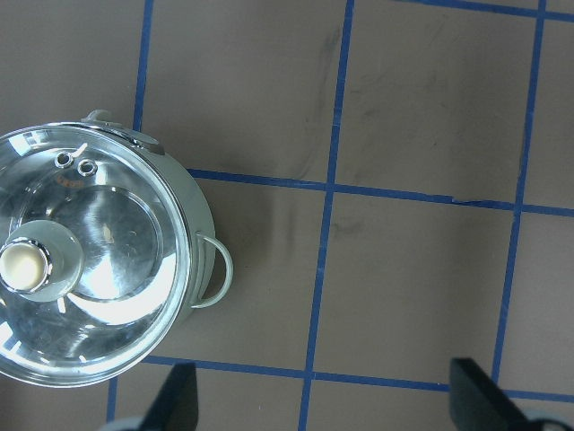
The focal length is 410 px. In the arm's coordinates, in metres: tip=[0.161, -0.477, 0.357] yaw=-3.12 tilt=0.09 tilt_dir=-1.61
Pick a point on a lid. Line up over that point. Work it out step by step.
Lid: pixel (96, 259)
Going straight down, the gripper lands at: (298, 261)
Gap right in the image ≈ -0.210 m
Gap up in the image ≈ 0.016 m
Image right, in the arm's axes = (cos(yaw), sin(yaw)) = (cos(-3.12), sin(-3.12)) = (-1.000, -0.022)
Image up, in the arm's axes = (-sin(yaw), cos(yaw)) = (0.022, -1.000)
Move = gap right · image right + gap up · image up = -0.210 · (-1.000, -0.022) + 0.016 · (0.022, -1.000) = (0.210, -0.011) m
Goal = tip + move = (0.161, -0.477) + (0.210, -0.011) = (0.371, -0.488) m
Length of the move = √(0.210² + (-0.011)²) = 0.210 m
Lined up before the move (within 0.02 m)? 0.210 ≥ 0.02, so no
